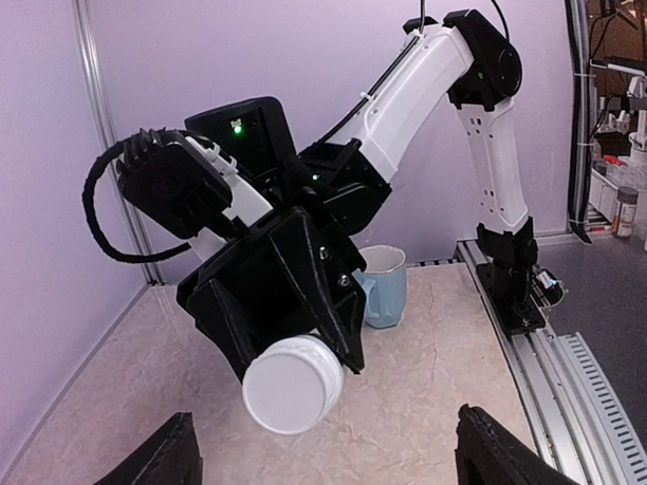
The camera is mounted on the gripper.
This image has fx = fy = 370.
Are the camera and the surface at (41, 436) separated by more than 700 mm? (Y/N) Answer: N
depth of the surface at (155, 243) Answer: 86.1 cm
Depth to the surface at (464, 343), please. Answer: 50.5 cm
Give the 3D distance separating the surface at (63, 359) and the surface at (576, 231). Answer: 108.5 cm
